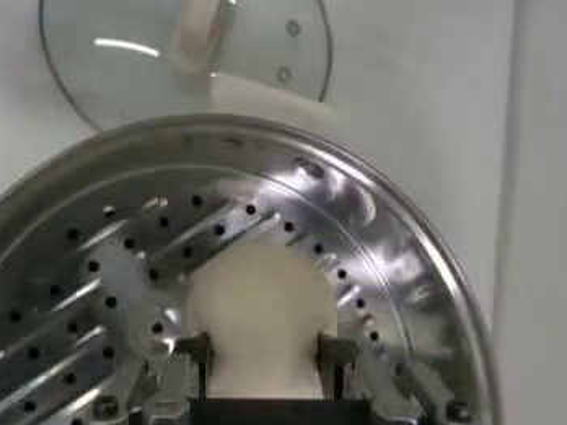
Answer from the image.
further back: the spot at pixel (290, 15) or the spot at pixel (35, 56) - the spot at pixel (290, 15)
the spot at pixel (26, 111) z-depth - 44 centimetres
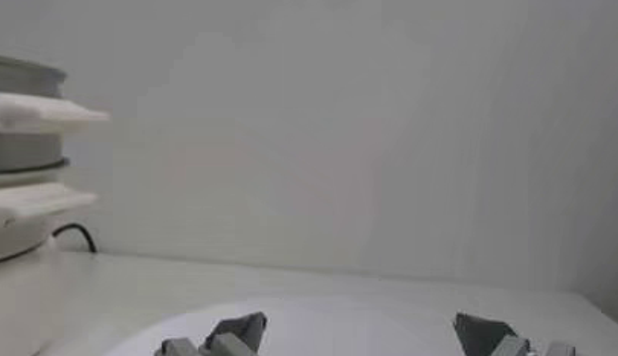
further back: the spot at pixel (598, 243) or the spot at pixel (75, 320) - the spot at pixel (598, 243)
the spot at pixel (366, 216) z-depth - 64 centimetres
